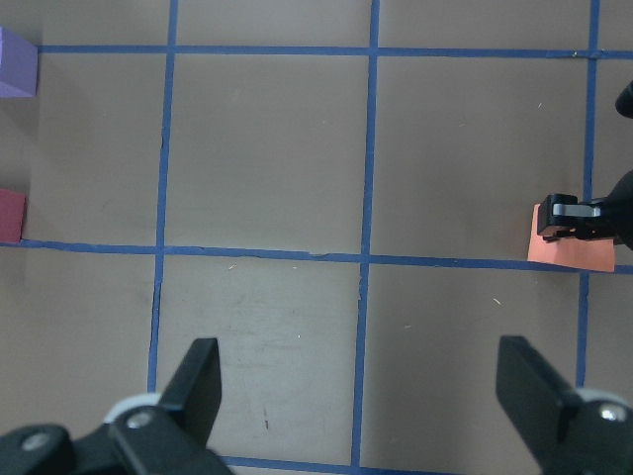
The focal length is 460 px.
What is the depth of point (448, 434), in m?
0.514
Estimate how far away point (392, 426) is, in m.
0.518
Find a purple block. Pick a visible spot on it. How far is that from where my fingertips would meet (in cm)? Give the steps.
Where the fingertips would meet: at (358, 348), depth ≈ 15.9 cm
Purple block: at (18, 54), depth ≈ 52.9 cm
Ahead = object depth - fingertip depth = 52.9 - 15.9 = 37.0 cm
Right of the fingertips ≈ -36.4 cm
Down from the fingertips ≈ -24.7 cm
Distance = sqrt(ahead^2 + right^2 + down^2) = sqrt(37.0^2 + (-36.4)^2 + (-24.7)^2) = 57.5 cm
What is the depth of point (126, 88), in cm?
55.2
